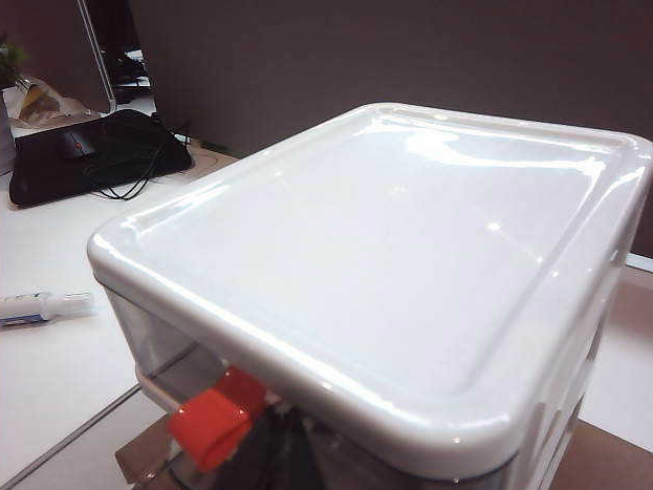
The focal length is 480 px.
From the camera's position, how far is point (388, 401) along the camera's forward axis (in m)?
0.085

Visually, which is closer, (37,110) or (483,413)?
(483,413)

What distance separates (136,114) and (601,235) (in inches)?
42.43

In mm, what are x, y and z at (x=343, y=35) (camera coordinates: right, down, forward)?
(21, -262, 596)

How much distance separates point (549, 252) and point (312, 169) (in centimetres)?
8.9

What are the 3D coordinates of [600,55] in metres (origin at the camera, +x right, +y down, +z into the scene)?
(0.247, -0.172, 0.429)

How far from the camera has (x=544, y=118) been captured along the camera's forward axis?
487 millimetres

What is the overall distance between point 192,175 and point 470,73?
0.507 m

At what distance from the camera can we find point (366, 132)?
209mm

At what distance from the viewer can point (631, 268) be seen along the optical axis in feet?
1.693

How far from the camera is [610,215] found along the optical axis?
13.6cm

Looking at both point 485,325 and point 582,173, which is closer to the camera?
point 485,325

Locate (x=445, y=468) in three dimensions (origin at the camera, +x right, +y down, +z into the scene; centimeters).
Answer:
(2.0, 3.7, 7.9)

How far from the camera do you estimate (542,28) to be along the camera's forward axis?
44.9 cm

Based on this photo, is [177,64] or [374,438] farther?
[177,64]

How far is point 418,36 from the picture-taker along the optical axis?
53.2cm

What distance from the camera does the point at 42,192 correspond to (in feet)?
2.542

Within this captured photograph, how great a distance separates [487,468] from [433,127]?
159mm

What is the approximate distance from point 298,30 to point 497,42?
0.276 m

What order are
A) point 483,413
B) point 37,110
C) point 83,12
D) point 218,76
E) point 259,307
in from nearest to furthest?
point 483,413 < point 259,307 < point 218,76 < point 83,12 < point 37,110

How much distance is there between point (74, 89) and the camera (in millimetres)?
1156

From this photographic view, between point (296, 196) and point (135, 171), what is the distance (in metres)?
0.747

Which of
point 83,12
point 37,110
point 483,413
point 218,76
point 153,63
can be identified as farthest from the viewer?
point 37,110
